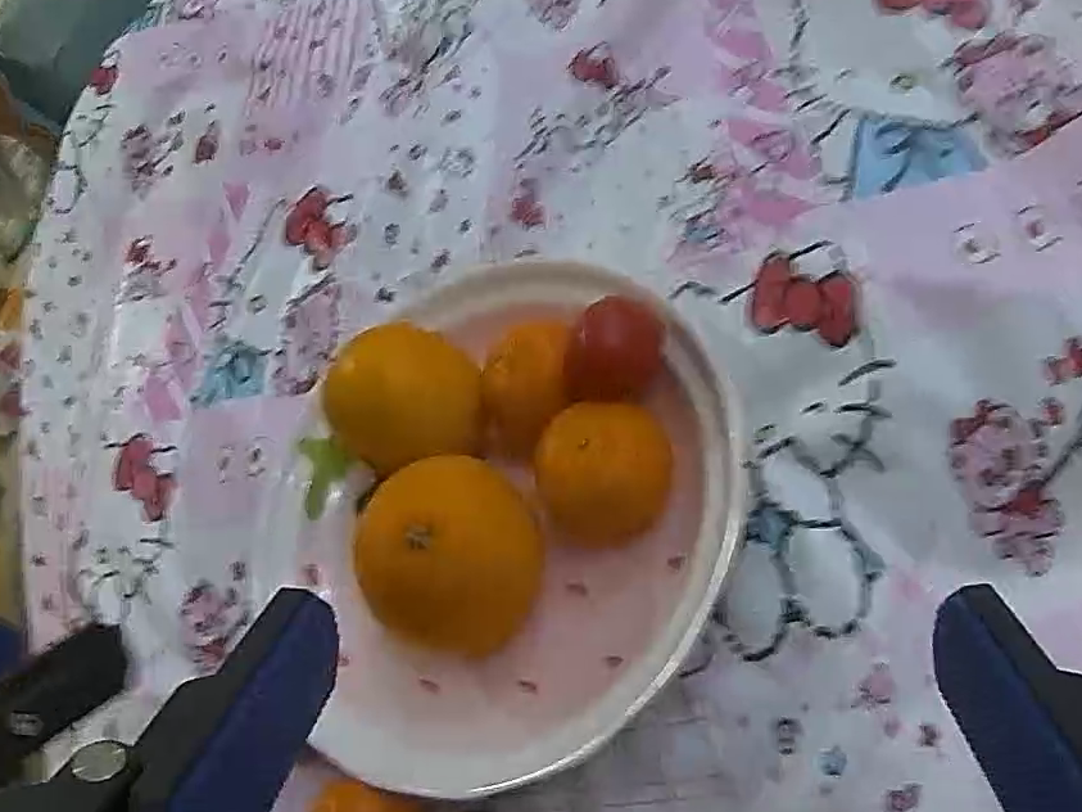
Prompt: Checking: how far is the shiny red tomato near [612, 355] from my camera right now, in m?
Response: Estimated at 0.248 meters.

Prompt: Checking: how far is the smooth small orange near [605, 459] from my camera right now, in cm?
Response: That's 23.9 centimeters.

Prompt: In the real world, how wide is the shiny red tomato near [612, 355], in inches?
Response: Best guess: 1.2 inches.

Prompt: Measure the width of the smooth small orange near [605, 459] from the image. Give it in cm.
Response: I'd estimate 4.2 centimeters.

